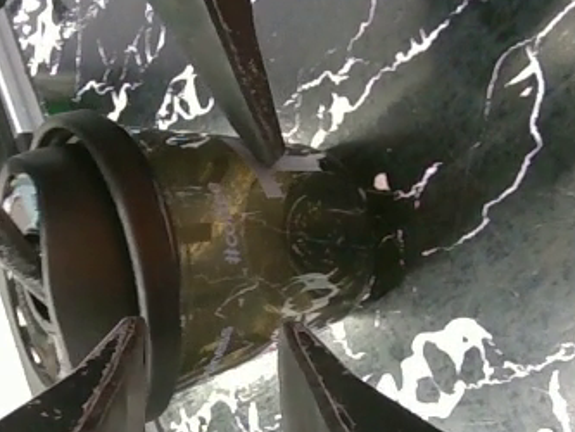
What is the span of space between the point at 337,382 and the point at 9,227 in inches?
3.76

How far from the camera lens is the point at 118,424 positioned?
98 millimetres

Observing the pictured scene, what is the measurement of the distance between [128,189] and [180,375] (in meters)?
0.048

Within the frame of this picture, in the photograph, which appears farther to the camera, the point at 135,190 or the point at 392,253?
the point at 392,253

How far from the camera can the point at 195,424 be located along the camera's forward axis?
32.7cm

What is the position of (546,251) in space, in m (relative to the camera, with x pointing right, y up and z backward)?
(0.070, -0.010, -0.190)

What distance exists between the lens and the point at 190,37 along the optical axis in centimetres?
17.4

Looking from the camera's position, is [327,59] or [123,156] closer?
[123,156]

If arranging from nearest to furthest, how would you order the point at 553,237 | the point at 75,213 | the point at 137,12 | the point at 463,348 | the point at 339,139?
the point at 75,213 < the point at 553,237 < the point at 463,348 < the point at 339,139 < the point at 137,12

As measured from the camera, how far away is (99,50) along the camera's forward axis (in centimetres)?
36.4

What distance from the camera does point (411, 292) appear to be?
0.224 m

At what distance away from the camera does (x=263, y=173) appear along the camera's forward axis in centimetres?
19.3

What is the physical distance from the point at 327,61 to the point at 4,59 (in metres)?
0.310

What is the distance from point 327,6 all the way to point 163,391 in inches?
5.75

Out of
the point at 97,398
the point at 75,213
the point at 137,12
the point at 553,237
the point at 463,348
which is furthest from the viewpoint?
the point at 137,12

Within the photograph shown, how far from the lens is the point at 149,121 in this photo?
0.332 metres

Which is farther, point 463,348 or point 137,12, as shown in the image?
point 137,12

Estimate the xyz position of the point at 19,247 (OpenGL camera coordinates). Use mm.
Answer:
(-66, -8, -161)

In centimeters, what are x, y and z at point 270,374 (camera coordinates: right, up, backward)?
(-0.8, -6.6, -28.1)

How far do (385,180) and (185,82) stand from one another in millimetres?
121

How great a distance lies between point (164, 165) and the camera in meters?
0.168

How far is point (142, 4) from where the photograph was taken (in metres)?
0.326

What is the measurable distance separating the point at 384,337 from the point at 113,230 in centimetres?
11.3
